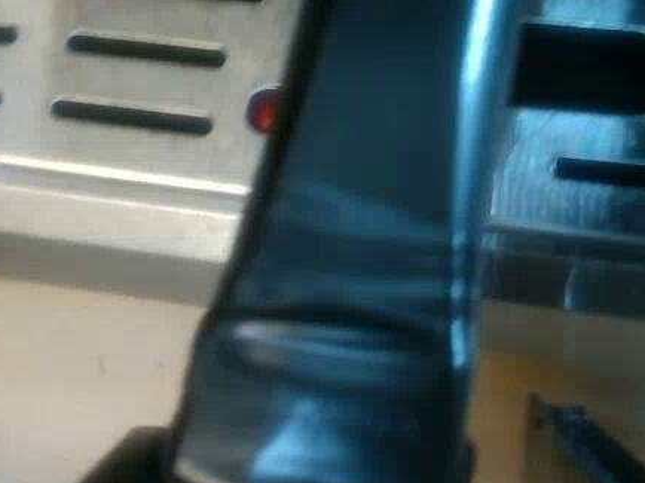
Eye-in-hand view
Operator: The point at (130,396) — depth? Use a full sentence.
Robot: The distance between the camera and the point at (130,396) comes out to 24.5 centimeters.
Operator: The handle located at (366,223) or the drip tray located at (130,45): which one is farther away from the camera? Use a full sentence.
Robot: Comparing the handle located at (366,223) with the drip tray located at (130,45), the object at greater depth is the drip tray.
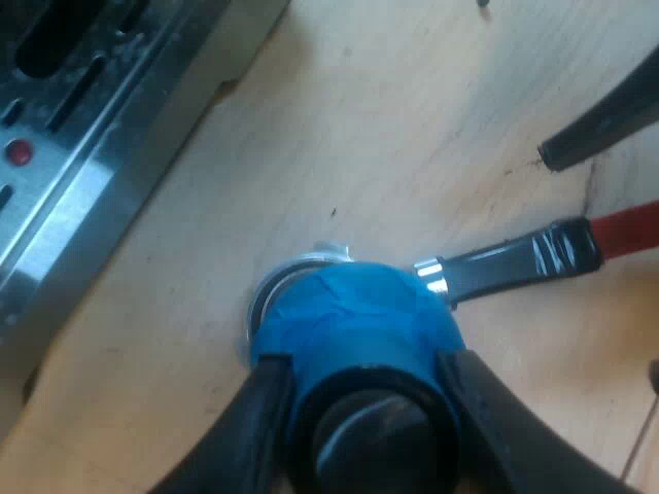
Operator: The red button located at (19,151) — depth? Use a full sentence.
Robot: The distance between the camera and the red button located at (19,151) comes out to 23.7 centimeters.
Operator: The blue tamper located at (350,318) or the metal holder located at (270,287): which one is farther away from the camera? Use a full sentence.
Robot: Comparing the blue tamper located at (350,318) with the metal holder located at (270,287), the object at greater depth is the metal holder.
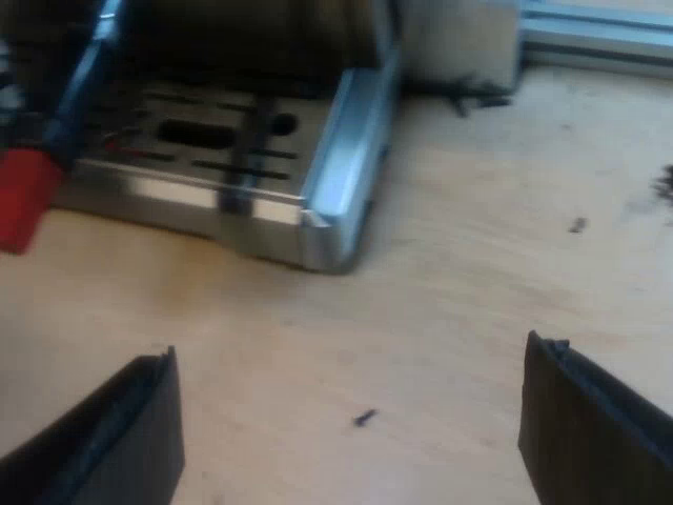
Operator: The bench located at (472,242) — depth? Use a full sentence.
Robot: The distance between the camera and the bench located at (472,242) comes out to 41.7 centimeters.
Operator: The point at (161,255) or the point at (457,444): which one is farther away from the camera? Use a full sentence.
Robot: Comparing the point at (161,255) with the point at (457,444), the object at greater depth is the point at (161,255).
